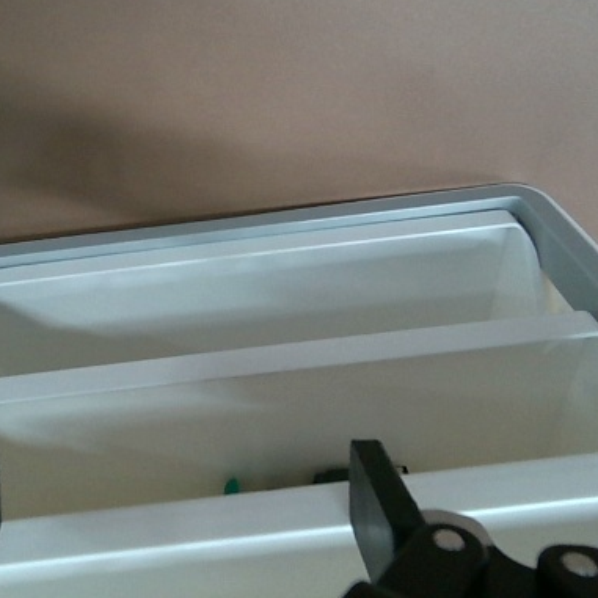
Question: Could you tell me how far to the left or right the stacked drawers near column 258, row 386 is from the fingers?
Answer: 2.5 centimeters to the right

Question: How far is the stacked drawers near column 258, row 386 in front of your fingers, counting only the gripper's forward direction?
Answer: 5.1 centimeters

